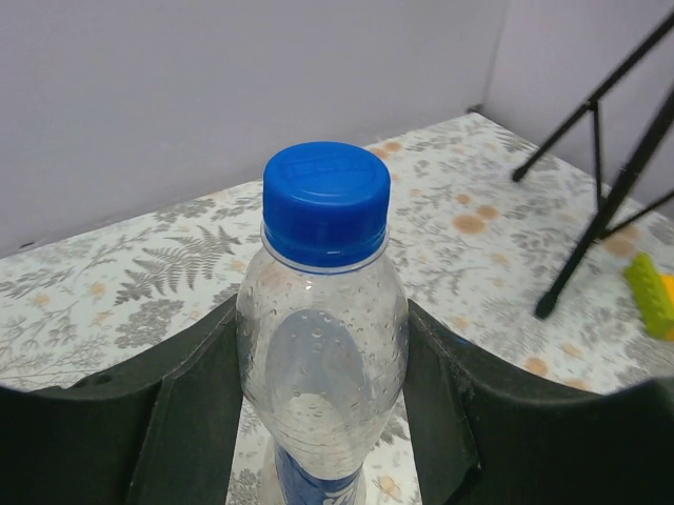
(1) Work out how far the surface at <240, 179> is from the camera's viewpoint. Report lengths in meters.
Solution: 0.615
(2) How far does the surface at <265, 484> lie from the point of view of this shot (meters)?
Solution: 0.316
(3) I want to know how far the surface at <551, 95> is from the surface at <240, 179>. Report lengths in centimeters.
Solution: 52.7
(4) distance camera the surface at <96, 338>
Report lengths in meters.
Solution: 0.410
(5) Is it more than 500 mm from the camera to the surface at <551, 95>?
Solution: yes
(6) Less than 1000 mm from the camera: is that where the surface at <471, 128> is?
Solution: yes
